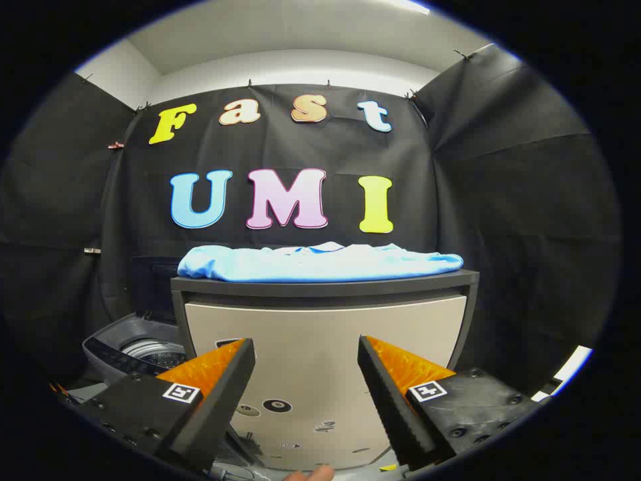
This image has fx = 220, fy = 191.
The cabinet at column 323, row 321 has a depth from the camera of 22.7 centimeters.
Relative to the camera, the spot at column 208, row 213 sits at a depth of 91.6 centimeters.
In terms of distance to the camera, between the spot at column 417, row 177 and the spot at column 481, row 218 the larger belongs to the spot at column 417, row 177.
